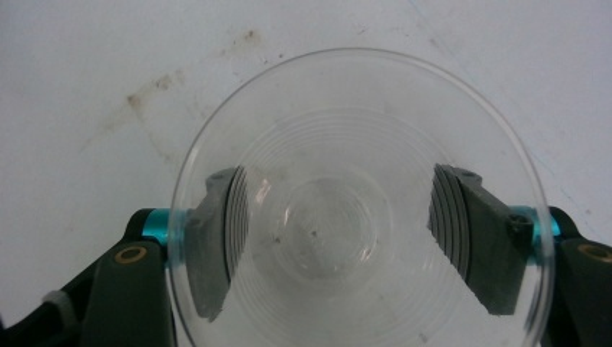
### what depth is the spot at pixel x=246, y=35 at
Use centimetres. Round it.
17 cm

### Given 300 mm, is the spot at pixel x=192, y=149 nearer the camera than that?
Yes

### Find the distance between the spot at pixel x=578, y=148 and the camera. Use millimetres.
163 mm

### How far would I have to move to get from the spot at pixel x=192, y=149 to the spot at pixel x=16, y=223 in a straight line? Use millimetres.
86 mm

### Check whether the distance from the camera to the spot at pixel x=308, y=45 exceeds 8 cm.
Yes

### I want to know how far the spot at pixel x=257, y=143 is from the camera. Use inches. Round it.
6 in

